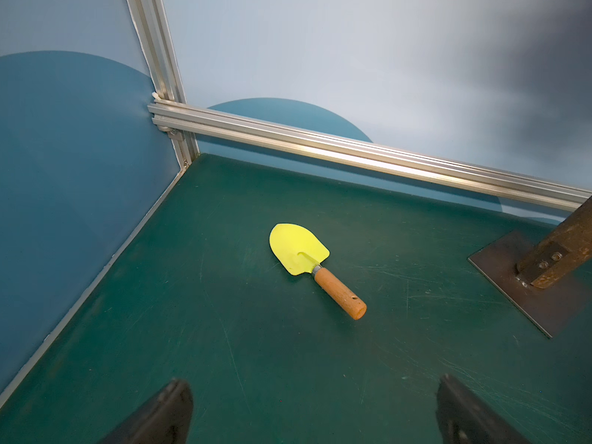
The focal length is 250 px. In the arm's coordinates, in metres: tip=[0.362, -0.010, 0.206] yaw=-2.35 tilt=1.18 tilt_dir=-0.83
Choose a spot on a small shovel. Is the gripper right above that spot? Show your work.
Small shovel: pixel (308, 256)
Going straight down, the gripper lands at: (288, 433)
Error right in the image ≈ 0.016 m
Error up in the image ≈ 0.196 m
Image right, in the arm's axes = (cos(yaw), sin(yaw)) = (cos(-2.35), sin(-2.35)) = (-0.703, -0.711)
Image up, in the arm's axes = (-sin(yaw), cos(yaw)) = (0.711, -0.703)
Move = error right × image right + error up × image up = 0.016 × (-0.703, -0.711) + 0.196 × (0.711, -0.703) = (0.128, -0.149) m
Goal = tip + move = (0.362, -0.010) + (0.128, -0.149) = (0.490, -0.159) m
Length of the move = √(0.128² + (-0.149)²) = 0.196 m
Lined up (within 0.02 m)? 0.196 ≥ 0.02, so no
